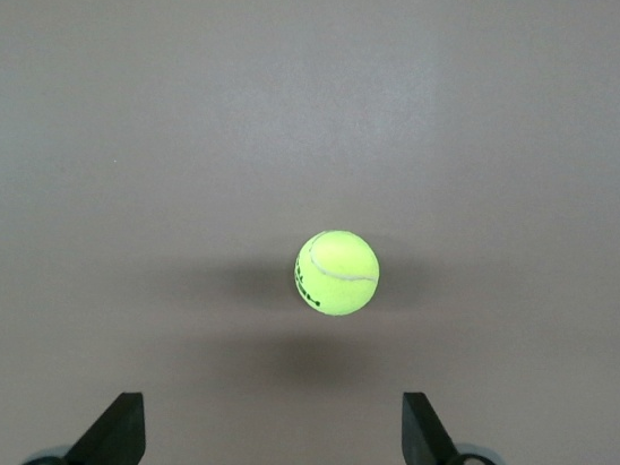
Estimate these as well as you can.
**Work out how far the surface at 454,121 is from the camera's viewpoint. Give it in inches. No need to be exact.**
approximately 14 inches

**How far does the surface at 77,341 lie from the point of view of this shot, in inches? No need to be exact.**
approximately 15 inches

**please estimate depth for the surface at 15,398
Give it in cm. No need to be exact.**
approximately 39 centimeters

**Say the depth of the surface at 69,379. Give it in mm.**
approximately 387 millimeters

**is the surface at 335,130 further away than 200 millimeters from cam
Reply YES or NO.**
YES

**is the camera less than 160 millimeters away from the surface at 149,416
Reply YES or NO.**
NO

